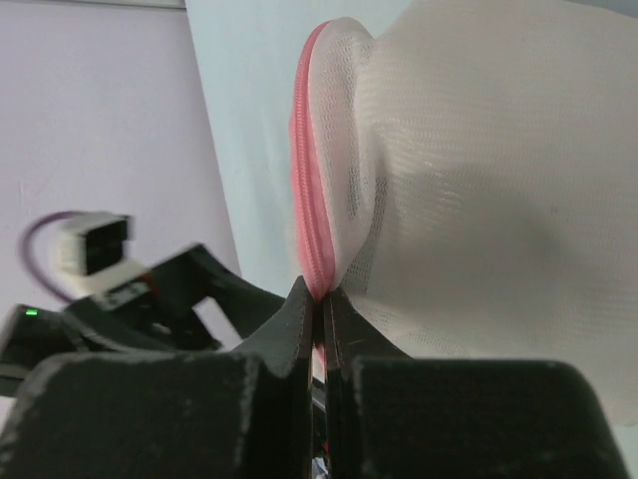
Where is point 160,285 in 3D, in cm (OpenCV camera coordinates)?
(-13.8, 3.7, 33.0)

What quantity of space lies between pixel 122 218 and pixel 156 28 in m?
0.61

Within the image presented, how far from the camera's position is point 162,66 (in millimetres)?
762

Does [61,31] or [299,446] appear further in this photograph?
[61,31]

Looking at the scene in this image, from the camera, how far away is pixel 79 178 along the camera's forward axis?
2.272ft

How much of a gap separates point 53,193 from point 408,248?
73.3 cm

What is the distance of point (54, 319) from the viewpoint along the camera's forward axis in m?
0.32

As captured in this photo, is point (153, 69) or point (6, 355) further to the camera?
point (153, 69)

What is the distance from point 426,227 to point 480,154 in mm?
33

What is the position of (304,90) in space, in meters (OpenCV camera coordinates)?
(-0.006, -0.049, 0.125)

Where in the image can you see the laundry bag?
(478,180)

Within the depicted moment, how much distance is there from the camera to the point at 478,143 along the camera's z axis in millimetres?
142

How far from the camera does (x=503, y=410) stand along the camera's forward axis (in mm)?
31

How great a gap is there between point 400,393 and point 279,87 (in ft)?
1.58

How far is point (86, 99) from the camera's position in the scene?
0.70 m

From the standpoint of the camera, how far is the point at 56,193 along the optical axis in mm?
676

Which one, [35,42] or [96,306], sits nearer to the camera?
[96,306]

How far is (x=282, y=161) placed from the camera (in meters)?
0.50
